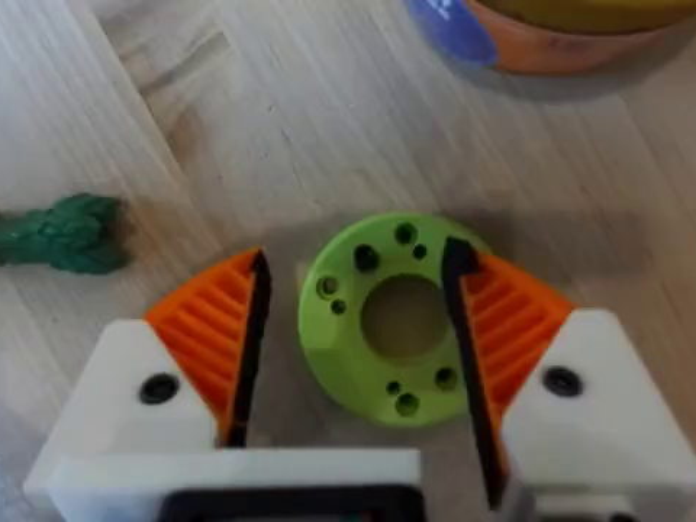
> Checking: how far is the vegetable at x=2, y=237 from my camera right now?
0.214 metres or so.
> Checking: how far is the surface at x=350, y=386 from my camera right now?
0.219 metres or so.
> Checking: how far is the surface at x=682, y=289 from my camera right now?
0.239 metres or so.
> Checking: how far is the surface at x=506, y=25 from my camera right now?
0.167 metres or so.
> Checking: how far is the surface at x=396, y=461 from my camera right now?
0.109 metres or so.
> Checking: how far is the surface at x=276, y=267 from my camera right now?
0.238 metres or so.
